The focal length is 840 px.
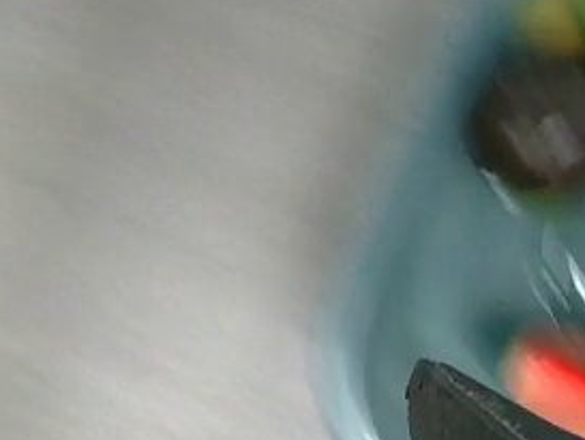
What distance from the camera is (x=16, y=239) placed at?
0.398 metres

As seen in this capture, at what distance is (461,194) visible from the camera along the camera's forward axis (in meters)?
0.394

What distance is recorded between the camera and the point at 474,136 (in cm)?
33.9

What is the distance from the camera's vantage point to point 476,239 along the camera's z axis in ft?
1.296

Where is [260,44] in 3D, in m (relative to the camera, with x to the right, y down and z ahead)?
(-0.016, -0.080, 0.391)

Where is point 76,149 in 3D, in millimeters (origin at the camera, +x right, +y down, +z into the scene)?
(-103, -34, 395)

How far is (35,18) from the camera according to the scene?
392mm

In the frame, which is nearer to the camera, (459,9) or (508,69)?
(508,69)

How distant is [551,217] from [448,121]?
0.063m

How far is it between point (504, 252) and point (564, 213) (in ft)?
0.101

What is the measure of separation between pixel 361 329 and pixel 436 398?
0.865 feet

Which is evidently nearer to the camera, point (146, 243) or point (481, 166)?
point (481, 166)

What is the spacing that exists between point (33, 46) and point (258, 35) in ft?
0.350

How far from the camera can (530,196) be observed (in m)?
0.343

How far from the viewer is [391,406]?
40.0 centimetres

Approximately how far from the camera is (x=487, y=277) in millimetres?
396

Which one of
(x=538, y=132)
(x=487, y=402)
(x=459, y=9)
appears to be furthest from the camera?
(x=459, y=9)

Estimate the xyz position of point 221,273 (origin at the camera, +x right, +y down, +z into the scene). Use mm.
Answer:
(-34, 26, 398)

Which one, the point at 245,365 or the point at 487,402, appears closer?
the point at 487,402

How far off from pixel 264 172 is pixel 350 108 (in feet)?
0.159

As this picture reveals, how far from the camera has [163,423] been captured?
1.319 ft

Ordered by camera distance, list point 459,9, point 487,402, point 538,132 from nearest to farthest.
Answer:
point 487,402 → point 538,132 → point 459,9

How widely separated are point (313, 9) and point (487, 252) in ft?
0.443
